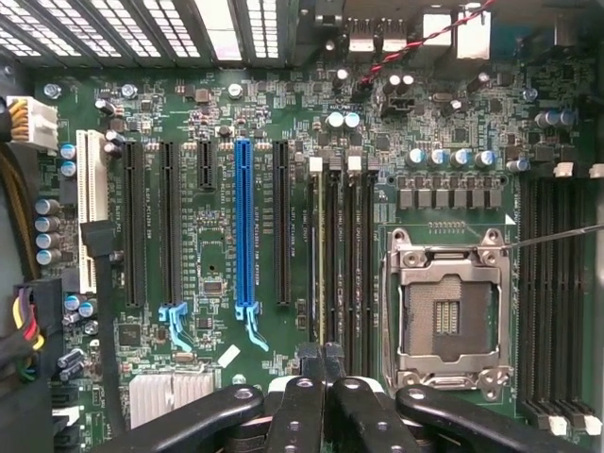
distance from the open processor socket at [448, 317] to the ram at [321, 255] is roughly 84 mm
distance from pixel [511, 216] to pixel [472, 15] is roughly 111 mm
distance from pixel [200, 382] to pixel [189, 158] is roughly 125 mm
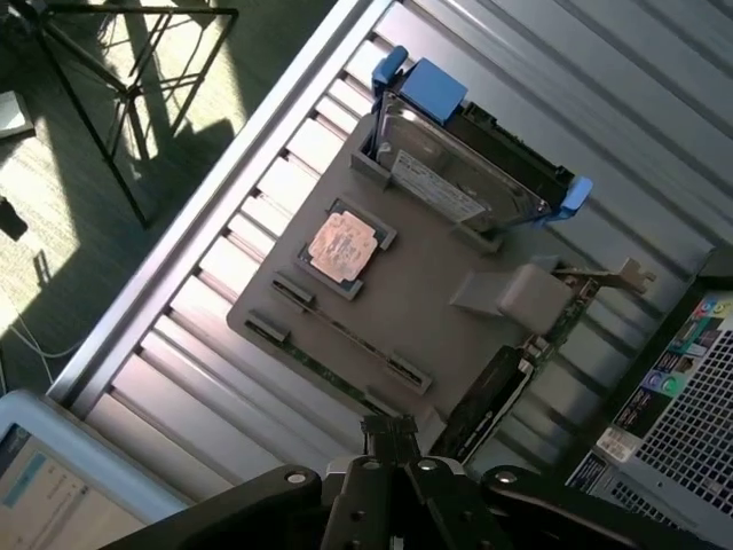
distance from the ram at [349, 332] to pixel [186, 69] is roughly 1119 mm
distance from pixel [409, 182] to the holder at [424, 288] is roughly 87 mm
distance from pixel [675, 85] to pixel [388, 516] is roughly 436 mm
